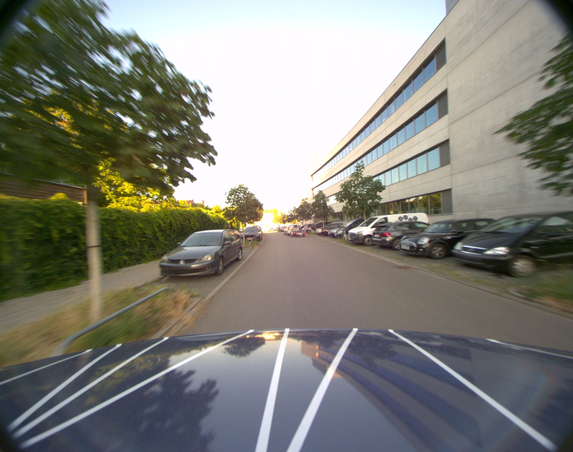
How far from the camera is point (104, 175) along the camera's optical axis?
2.92 m

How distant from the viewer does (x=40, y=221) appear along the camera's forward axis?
521 cm

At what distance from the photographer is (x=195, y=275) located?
5.52m

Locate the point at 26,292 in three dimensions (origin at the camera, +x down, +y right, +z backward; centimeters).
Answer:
(159, -643, -496)

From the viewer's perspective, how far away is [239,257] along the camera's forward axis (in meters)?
9.02

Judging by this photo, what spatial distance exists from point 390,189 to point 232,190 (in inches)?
647

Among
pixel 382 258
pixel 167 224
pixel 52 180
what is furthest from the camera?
pixel 167 224

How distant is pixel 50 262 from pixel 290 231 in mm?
22330

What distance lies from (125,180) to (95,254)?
6.42 metres

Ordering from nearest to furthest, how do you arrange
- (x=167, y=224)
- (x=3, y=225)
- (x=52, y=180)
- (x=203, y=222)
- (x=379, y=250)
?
(x=52, y=180) → (x=3, y=225) → (x=167, y=224) → (x=379, y=250) → (x=203, y=222)

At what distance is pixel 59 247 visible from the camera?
568 centimetres

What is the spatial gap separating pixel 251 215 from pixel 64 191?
1310 cm

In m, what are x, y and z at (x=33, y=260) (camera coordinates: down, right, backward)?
(0.82, -6.50, -5.15)

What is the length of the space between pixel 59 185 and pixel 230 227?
83.6 feet

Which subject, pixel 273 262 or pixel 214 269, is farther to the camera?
pixel 273 262

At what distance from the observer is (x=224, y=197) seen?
1425 cm

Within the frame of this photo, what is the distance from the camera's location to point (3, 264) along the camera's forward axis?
4.40 metres

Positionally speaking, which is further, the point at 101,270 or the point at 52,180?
the point at 101,270

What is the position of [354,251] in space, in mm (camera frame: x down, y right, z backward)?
(1376, 3909, -11704)

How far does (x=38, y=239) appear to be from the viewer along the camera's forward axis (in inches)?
204

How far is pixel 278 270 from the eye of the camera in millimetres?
7649

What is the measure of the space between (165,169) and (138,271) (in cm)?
682

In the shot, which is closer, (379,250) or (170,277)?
(170,277)
